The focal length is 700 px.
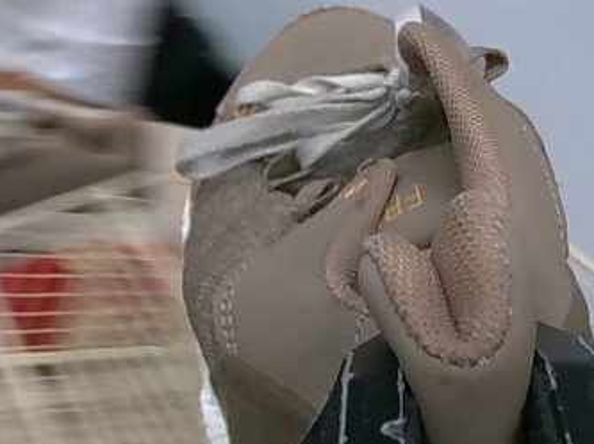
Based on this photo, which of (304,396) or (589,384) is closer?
(589,384)

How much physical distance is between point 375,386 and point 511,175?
0.044 meters

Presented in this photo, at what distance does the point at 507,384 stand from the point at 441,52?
0.238 ft

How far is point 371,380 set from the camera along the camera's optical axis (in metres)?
0.071

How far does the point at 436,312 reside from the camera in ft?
0.240

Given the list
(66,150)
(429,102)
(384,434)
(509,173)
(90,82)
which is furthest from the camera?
(90,82)

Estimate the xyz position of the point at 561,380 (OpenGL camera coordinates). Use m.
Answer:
(0.027, -0.016, -0.067)

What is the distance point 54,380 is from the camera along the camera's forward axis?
16.21 inches

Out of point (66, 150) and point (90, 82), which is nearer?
point (66, 150)

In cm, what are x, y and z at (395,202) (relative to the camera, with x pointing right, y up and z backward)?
(1.8, 0.3, -12.6)

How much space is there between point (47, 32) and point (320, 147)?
91.4 cm

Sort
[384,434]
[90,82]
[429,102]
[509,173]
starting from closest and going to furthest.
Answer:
[384,434] < [509,173] < [429,102] < [90,82]

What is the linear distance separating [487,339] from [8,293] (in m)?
0.406

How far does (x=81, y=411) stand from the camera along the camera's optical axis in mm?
409

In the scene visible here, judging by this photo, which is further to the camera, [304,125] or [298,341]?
[304,125]

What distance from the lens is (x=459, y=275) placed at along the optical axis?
7.6 centimetres

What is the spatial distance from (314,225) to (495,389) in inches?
2.55

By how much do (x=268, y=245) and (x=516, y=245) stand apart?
0.196ft

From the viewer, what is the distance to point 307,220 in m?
0.135

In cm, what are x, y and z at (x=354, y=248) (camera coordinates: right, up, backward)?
(1.0, -0.5, -11.7)

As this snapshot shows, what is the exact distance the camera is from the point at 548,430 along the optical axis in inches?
2.53

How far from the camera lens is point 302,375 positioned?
0.102 m

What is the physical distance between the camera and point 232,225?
0.143m
